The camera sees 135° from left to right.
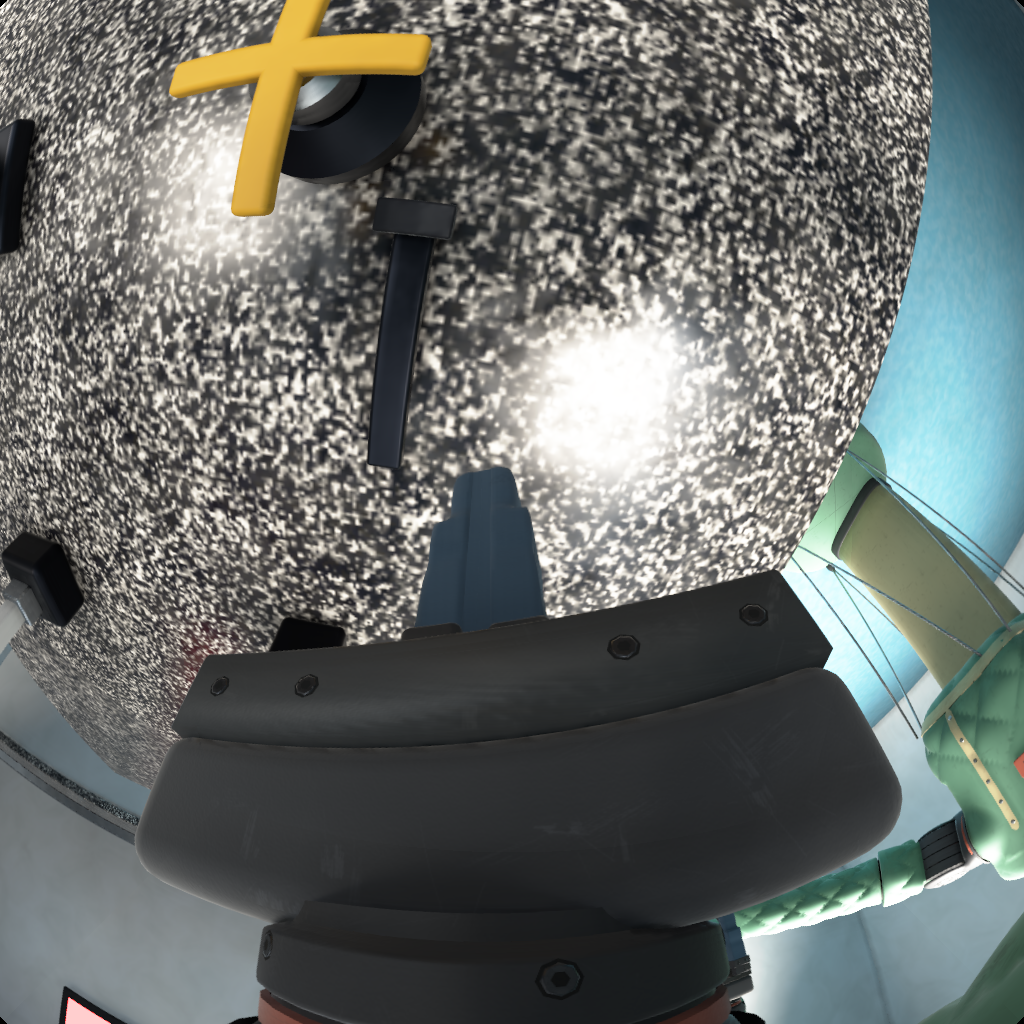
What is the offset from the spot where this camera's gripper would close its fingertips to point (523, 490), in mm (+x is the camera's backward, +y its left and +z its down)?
(-159, -16, -9)

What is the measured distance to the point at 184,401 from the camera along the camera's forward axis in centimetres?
25.5

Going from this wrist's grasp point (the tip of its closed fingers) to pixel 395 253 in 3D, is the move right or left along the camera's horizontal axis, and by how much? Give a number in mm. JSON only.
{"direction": "left", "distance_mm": 58}

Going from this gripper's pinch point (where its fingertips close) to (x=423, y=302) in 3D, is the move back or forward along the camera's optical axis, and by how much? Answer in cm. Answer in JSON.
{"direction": "forward", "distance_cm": 7.7}

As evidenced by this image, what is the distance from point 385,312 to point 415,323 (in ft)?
0.063

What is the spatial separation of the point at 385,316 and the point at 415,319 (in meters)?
0.018

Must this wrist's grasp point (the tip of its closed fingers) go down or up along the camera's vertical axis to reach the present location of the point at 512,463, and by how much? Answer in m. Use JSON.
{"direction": "up", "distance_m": 0.027}

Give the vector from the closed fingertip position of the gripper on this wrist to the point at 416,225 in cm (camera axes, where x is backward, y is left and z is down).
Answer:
(-3.9, 4.2, -14.6)

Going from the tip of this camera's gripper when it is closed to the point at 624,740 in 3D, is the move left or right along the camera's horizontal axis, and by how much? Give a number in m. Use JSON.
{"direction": "right", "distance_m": 0.022}

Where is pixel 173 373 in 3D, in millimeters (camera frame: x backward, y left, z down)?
(-242, 252, -103)

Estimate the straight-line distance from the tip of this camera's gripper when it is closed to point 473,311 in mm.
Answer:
148

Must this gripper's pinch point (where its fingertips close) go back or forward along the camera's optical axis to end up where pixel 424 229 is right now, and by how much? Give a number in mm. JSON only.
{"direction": "forward", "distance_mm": 41}

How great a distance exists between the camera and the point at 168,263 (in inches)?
7.85

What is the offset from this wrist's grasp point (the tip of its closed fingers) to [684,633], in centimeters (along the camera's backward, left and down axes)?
(9.5, -3.3, 2.4)

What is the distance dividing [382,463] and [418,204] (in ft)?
0.537

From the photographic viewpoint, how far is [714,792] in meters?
0.037

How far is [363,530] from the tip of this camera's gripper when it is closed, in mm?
202

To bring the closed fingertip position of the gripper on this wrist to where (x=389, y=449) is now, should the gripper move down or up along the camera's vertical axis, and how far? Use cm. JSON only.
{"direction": "up", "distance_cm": 3.4}

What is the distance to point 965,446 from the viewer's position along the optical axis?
3.841 ft

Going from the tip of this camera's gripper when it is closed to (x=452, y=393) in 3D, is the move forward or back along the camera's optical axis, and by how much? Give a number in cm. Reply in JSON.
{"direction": "forward", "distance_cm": 11.8}
